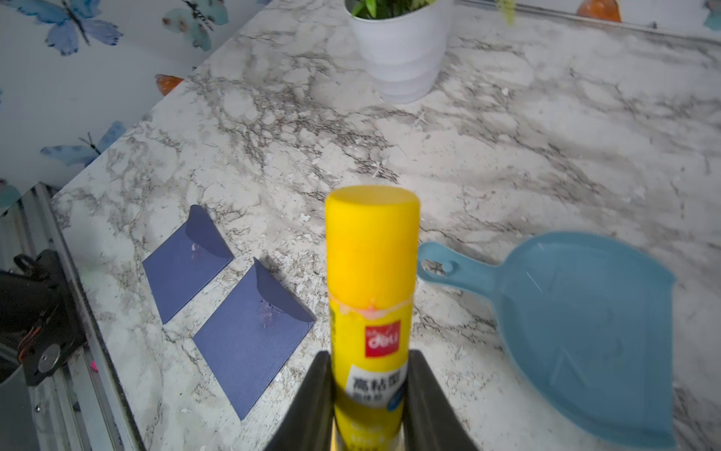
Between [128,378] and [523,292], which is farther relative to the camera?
[128,378]

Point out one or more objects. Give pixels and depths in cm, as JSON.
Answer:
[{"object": "light blue plastic dustpan", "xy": [585, 332], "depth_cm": 21.2}, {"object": "glue stick", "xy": [373, 250], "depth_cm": 5.4}]

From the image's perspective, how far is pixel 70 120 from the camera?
0.506 meters

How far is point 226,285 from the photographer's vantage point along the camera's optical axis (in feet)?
1.028

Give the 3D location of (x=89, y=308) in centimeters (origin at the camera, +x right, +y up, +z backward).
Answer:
(-37.7, -10.8, -34.7)

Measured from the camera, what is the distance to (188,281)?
0.327 meters

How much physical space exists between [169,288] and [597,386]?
456 millimetres

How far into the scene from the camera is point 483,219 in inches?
10.77

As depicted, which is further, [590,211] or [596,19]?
[596,19]

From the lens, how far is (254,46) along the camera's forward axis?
1.767 feet

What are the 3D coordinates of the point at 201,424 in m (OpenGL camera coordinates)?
(-0.162, -0.188, -0.253)

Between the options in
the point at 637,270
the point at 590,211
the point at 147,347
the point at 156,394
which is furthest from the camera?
the point at 147,347

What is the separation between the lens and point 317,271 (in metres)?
0.294

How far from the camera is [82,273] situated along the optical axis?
37.8 centimetres

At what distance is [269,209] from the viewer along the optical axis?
347 mm

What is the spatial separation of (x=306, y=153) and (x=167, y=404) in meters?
0.322

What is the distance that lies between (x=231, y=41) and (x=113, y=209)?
0.409 metres

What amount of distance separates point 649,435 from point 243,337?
0.351 metres
